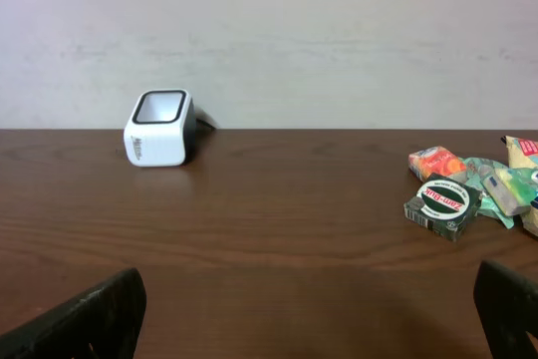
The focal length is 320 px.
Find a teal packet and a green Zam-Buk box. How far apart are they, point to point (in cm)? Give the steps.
Teal packet: at (489, 209), depth ≈ 38.4 cm
Green Zam-Buk box: at (442, 207), depth ≈ 35.7 cm
Offset across the image ≈ 6.8 cm
Depth offset = 38.4 - 35.7 = 2.7 cm
Distance = sqrt(offset across the image^2 + depth offset^2) = sqrt(6.8^2 + 2.7^2) = 7.3 cm
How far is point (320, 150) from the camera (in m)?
0.544
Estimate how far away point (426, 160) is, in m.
0.444
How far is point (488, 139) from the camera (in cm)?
57.4
